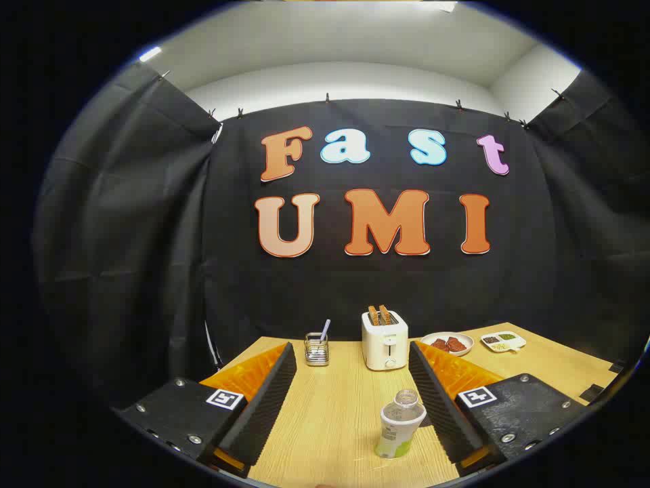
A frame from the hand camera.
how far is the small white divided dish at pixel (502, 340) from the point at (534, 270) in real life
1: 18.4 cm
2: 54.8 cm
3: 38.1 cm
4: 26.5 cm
2
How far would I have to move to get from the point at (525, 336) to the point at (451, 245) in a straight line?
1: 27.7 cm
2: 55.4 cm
2
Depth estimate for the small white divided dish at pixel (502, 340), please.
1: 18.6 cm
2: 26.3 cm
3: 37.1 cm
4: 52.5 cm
4
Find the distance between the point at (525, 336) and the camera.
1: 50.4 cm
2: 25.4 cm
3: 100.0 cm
1
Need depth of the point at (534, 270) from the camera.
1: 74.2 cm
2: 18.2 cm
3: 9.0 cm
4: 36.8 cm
1
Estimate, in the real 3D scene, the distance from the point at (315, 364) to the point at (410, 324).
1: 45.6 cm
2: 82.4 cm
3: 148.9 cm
1
